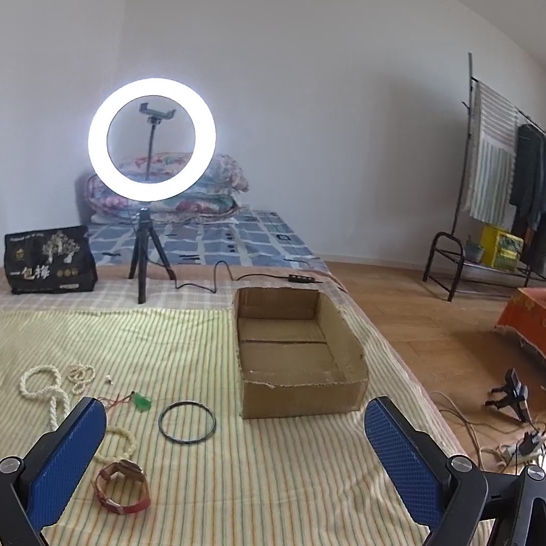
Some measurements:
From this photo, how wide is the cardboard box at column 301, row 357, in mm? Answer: That'd be about 183 mm.
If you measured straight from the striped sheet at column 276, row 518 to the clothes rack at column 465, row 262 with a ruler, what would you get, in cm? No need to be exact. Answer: Looks like 189 cm.
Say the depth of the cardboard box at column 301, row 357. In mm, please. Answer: Maybe 470 mm.
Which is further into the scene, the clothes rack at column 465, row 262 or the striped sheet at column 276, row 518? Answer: My answer is the clothes rack.
